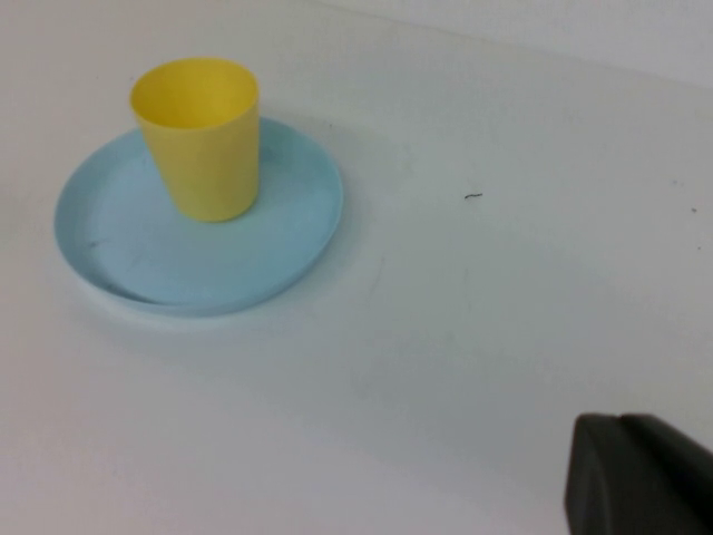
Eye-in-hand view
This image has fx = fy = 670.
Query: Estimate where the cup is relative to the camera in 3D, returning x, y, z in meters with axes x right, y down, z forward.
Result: (-0.082, -0.078, 0.388)
